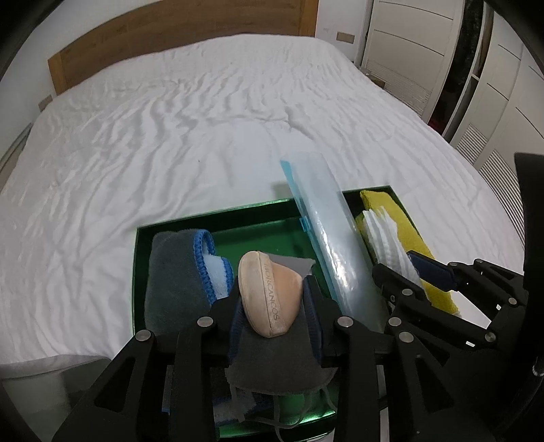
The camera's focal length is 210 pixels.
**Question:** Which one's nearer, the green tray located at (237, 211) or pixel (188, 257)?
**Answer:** pixel (188, 257)

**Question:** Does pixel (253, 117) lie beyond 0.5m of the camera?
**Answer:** No

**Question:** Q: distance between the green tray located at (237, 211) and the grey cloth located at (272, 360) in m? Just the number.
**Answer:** 0.138

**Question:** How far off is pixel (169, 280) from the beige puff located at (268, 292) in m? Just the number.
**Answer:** 0.080

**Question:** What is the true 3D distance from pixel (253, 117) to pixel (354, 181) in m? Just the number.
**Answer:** 0.222

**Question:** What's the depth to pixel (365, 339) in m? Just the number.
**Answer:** 0.065

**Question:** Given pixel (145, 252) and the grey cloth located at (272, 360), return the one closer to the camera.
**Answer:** grey cloth located at (272, 360)

